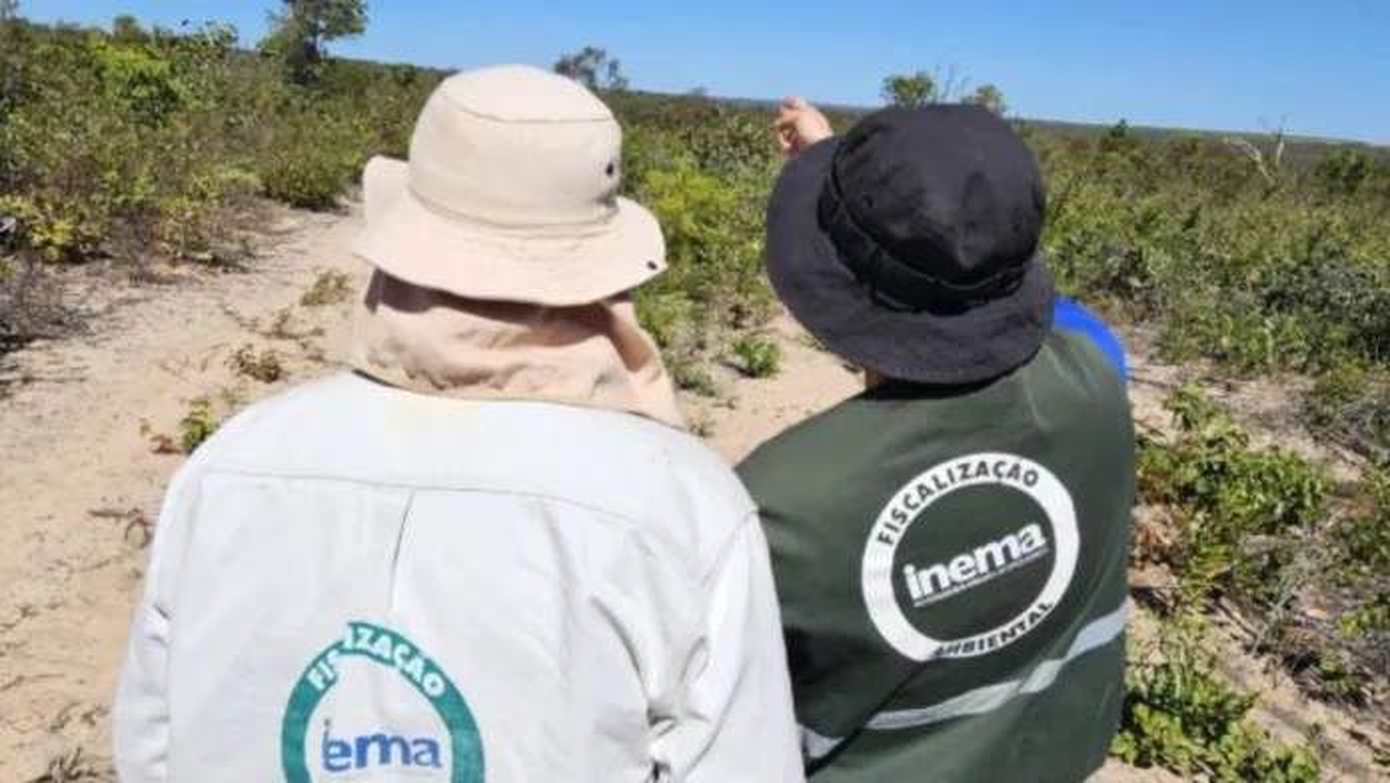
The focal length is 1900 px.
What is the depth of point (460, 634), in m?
1.799
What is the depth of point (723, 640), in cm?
187.4
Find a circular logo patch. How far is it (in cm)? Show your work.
Location: (971, 560)
Endpoints: (871, 618), (1067, 492)
Size in the image = sqrt((1067 - 871)^2 + (618 - 492)^2) = 233 px
Actual size: about 25.7 cm
Depth = focal length * actual size / size in the image = 1900 * 25.7 / 233 = 209.6 cm
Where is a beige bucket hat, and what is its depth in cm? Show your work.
Location: (512, 194)
Endpoints: (364, 174), (660, 226)
Size in the image = sqrt((660 - 364)^2 + (226 - 174)^2) = 301 px
Actual size: about 29.0 cm
Depth = focal length * actual size / size in the image = 1900 * 29.0 / 301 = 183.1 cm
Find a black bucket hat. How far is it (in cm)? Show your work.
Location: (915, 244)
Endpoints: (787, 162), (1049, 330)
Size in the image = sqrt((1049 - 787)^2 + (330 - 162)^2) = 311 px
Actual size: about 33.8 cm
Depth = focal length * actual size / size in the image = 1900 * 33.8 / 311 = 206.5 cm
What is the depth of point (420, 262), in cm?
181.3
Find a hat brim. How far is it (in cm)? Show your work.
Location: (504, 250)
Endpoints: (364, 230), (664, 270)
Size in the image = sqrt((664 - 364)^2 + (270 - 230)^2) = 303 px
Actual size: about 29.2 cm
Depth = focal length * actual size / size in the image = 1900 * 29.2 / 303 = 183.1 cm
